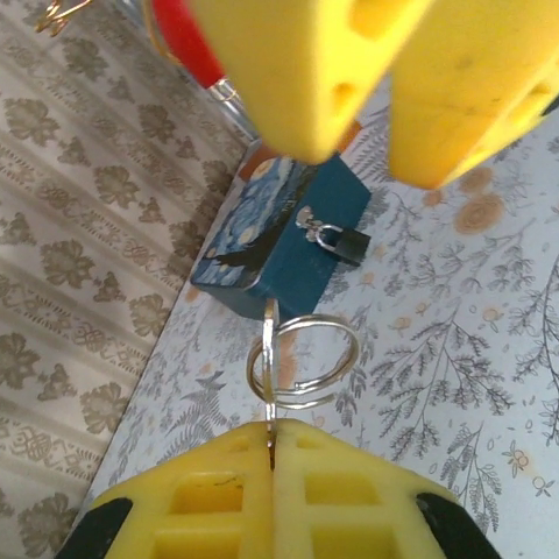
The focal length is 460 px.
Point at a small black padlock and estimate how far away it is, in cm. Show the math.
Pixel: (348, 245)
Edges: (316, 234), (365, 251)
Span in the image = √((365 − 316)² + (251 − 234)²) = 52 px
Real span ≈ 4.9 cm
Depth = focal length × real span ÷ span in the image = 460 × 4.9 ÷ 52 = 43.3 cm
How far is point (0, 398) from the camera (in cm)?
51.3
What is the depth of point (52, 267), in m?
0.58
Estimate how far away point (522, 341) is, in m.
0.28
